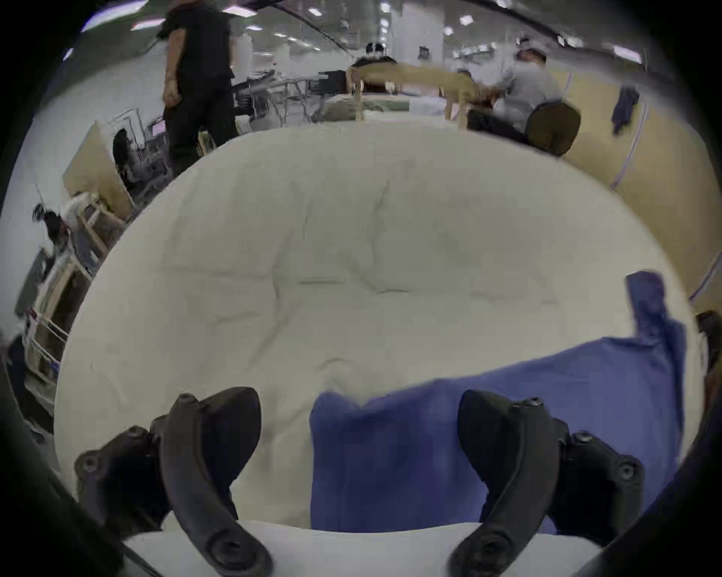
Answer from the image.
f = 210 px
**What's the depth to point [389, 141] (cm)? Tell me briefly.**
From where the picture was taken, point [389, 141] is about 37.3 cm away.

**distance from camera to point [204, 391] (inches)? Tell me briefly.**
Seen from the camera, point [204, 391] lies at a depth of 4.4 in.

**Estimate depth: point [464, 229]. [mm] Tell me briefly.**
The z-distance from the camera to point [464, 229] is 196 mm.

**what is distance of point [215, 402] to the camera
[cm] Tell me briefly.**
In this image, the depth of point [215, 402] is roughly 7.1 cm.

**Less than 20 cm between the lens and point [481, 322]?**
yes

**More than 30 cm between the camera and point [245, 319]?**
no

